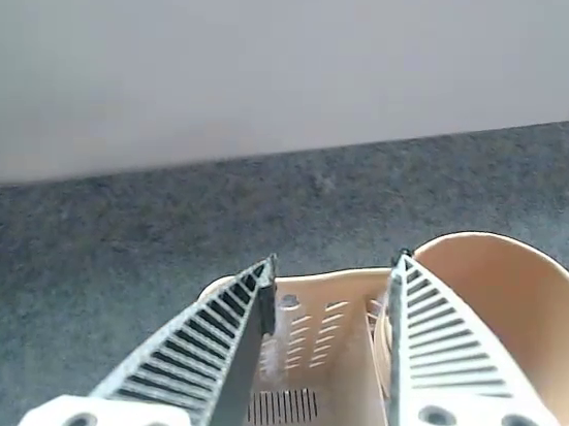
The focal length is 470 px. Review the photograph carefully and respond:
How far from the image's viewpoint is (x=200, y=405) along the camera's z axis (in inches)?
3.33

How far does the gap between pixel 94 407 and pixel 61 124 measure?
340mm

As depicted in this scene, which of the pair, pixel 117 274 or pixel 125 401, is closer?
pixel 125 401

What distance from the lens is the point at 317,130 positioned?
42.6 cm

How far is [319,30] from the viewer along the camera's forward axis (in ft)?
1.116

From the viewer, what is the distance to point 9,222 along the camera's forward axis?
1.262ft

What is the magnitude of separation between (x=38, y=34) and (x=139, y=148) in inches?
4.78

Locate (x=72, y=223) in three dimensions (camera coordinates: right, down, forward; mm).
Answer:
(-174, 8, 387)

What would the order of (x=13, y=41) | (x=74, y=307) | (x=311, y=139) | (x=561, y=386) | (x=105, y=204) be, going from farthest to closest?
(x=311, y=139) > (x=105, y=204) > (x=74, y=307) > (x=13, y=41) > (x=561, y=386)

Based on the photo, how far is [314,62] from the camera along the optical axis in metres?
0.363

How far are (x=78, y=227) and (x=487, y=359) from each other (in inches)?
14.23

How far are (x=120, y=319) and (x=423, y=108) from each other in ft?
1.034

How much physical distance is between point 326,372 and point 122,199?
228mm

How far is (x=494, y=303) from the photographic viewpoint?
0.203 meters

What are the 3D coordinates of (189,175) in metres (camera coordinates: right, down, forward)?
(-0.086, -0.034, 0.420)

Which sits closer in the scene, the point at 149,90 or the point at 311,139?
the point at 149,90

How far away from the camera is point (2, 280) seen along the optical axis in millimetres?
356

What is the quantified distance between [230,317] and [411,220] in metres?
0.317

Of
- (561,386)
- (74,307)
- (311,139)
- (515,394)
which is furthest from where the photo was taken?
(311,139)

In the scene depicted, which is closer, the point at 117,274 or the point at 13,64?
the point at 13,64

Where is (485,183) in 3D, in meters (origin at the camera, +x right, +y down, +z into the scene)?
(0.187, -0.028, 0.431)

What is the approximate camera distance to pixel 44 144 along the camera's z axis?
1.253 feet

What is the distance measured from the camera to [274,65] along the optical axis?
0.358 meters
